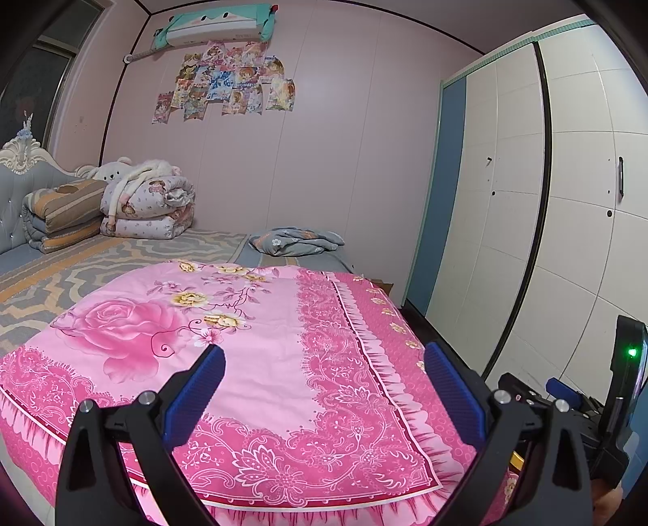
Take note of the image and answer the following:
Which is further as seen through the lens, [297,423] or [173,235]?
[173,235]

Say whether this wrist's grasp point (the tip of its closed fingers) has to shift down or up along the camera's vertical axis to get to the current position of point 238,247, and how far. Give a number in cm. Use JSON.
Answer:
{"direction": "up", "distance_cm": 20.5}

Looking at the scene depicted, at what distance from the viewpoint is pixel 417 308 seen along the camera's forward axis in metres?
1.848

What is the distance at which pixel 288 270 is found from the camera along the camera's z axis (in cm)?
98.3

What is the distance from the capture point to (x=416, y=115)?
1.614 meters

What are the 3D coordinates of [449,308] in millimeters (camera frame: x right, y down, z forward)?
(798, 207, 1426)

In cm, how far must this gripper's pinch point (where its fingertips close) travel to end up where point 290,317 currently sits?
49.6

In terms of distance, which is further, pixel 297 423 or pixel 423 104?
pixel 423 104

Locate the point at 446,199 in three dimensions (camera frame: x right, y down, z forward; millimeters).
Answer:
(875, -541, 1562)

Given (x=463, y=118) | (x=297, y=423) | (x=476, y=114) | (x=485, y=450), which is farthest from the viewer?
(x=463, y=118)

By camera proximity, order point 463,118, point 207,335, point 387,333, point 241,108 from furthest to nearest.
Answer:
point 241,108, point 463,118, point 387,333, point 207,335

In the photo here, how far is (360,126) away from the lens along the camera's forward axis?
1.635 metres

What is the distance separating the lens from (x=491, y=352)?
0.990 m

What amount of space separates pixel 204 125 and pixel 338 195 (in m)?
1.221

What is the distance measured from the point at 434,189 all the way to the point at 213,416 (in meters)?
1.985

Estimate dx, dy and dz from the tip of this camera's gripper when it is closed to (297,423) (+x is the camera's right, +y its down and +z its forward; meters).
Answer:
(-0.036, 0.169, 0.168)

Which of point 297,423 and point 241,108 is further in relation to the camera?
point 241,108

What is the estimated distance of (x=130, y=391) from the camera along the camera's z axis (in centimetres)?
25.6

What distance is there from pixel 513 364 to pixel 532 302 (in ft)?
0.959

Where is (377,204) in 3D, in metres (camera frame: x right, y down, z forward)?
(0.417, -0.552, 1.839)

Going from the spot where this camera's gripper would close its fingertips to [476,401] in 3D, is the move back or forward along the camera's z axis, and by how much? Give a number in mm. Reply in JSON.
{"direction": "back", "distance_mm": 66}

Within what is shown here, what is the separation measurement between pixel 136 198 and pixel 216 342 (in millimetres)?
1264

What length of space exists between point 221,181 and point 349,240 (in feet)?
3.603

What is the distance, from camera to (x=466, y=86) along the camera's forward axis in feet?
3.881

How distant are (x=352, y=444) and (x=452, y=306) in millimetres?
1360

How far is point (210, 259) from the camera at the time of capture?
1117mm

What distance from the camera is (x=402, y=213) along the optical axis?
6.142ft
